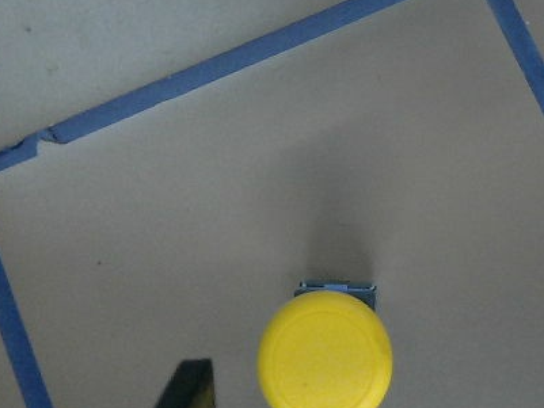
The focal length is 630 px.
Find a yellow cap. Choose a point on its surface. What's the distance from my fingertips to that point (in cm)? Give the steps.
Where the fingertips would meet: pixel (399, 372), depth ~ 16.0 cm
Yellow cap: pixel (324, 365), depth ~ 18.1 cm
Forward = object depth - fingertip depth = 18.1 - 16.0 = 2.1 cm
Right of the fingertips ~ -2.0 cm
Down from the fingertips ~ 0.6 cm
Straight-line distance = sqrt(forward**2 + right**2 + down**2) = sqrt(2.1**2 + (-2.0)**2 + 0.6**2) = 3.0 cm
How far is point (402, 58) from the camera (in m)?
0.27
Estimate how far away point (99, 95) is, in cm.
27.2
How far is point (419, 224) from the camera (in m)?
0.26
